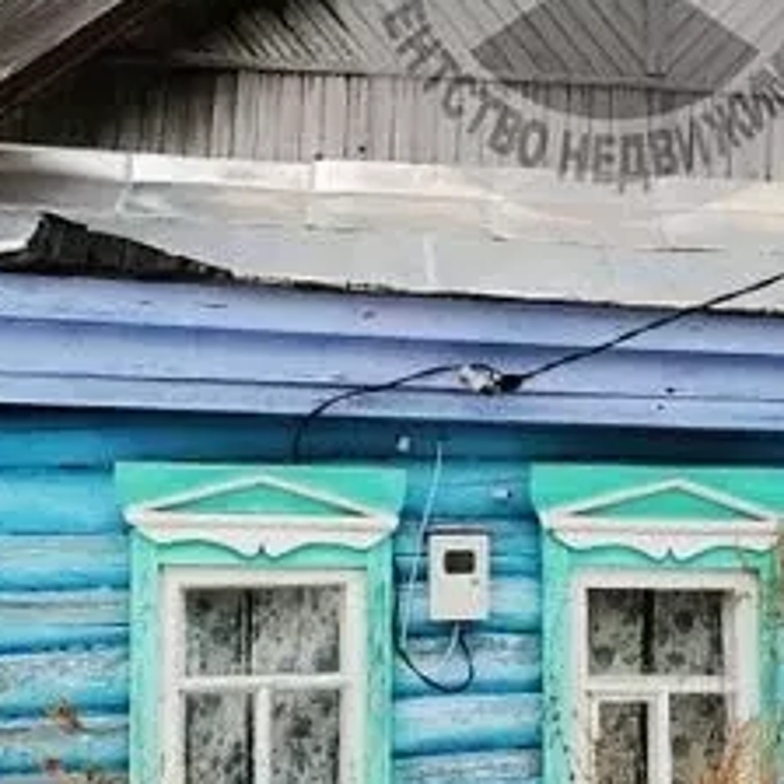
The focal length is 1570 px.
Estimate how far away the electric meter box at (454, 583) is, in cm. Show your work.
Endpoints: (457, 532), (457, 625)
True size ≈ 30.7 cm
Size in the image = 625 − 532 = 93 px
Distance = focal length × true size ÷ size in the image = 1570 × 30.7 ÷ 93 = 518.3 cm
